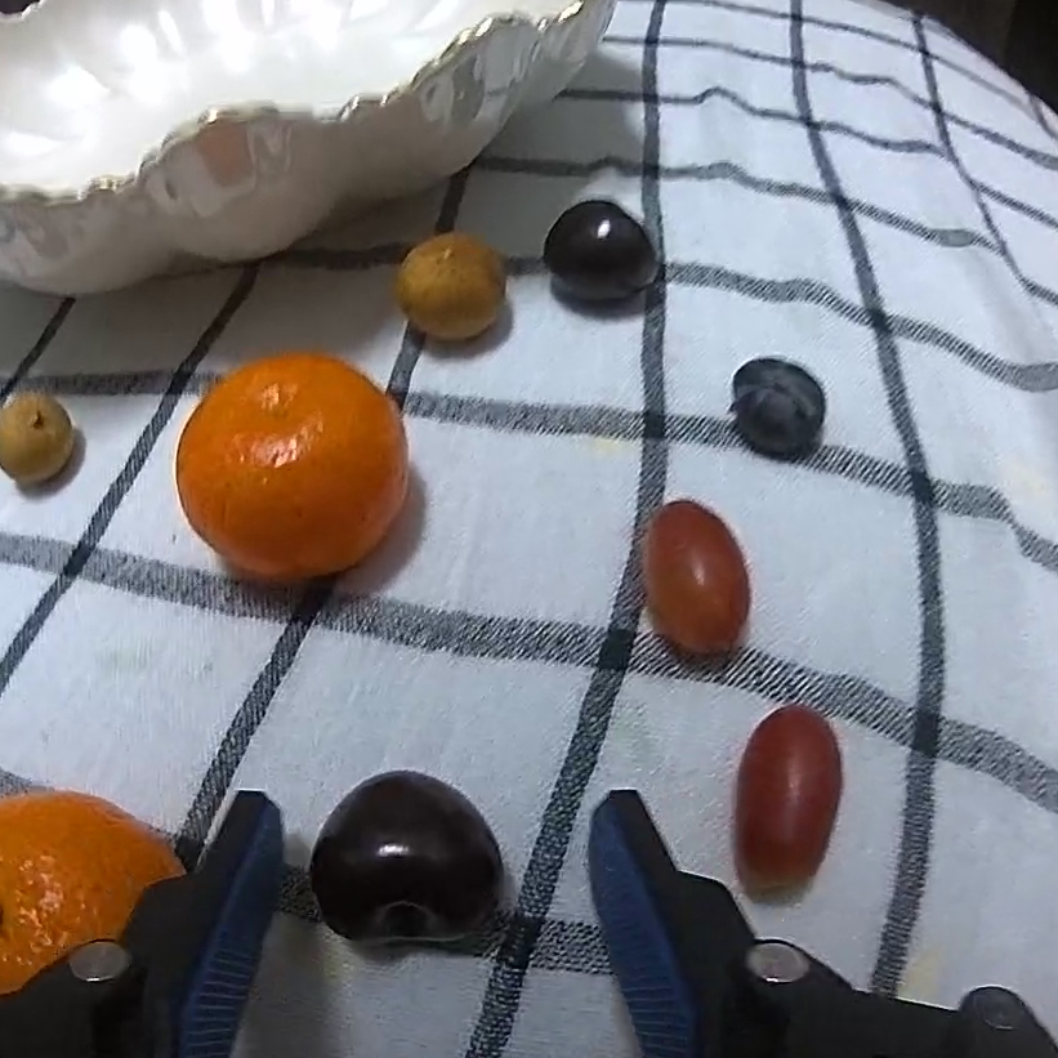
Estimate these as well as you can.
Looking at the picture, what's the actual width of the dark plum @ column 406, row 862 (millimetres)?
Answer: 28 millimetres
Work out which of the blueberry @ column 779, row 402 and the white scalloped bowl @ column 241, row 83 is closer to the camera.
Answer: The blueberry
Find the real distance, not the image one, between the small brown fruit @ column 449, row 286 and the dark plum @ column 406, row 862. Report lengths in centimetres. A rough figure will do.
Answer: 12 centimetres
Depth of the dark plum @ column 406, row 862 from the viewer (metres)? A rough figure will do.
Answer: 0.11 metres
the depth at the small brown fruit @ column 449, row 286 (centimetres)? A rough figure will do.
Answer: 17 centimetres
